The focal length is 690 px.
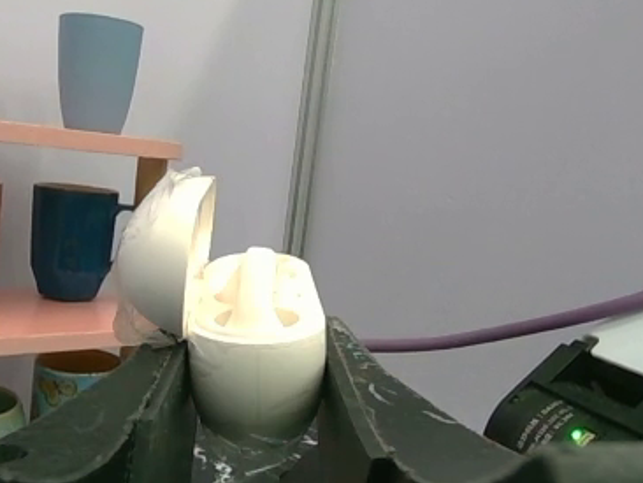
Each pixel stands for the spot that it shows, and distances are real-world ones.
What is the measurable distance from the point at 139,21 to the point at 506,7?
0.465 metres

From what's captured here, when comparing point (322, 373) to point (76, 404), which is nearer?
point (76, 404)

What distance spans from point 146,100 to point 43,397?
41.4 cm

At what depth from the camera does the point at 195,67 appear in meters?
0.913

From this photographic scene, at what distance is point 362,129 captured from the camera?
1.039 meters

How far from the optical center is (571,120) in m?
0.843

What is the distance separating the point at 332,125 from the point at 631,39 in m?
0.434

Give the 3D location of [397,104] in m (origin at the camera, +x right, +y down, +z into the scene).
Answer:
(0.108, -0.197, 1.001)

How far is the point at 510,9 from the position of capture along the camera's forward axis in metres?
0.889

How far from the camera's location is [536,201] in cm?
87.4

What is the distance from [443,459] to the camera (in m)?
0.075

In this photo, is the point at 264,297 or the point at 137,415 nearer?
the point at 137,415

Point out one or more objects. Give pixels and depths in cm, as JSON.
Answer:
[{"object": "charging case", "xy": [255, 345], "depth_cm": 10.8}]

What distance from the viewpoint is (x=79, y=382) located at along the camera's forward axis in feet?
1.980

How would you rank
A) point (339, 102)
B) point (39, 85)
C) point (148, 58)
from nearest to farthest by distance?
point (39, 85)
point (148, 58)
point (339, 102)

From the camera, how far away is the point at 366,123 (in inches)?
40.74

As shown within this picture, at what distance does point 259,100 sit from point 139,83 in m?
0.216

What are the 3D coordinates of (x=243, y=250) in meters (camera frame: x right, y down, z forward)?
(-0.122, 0.014, 1.050)
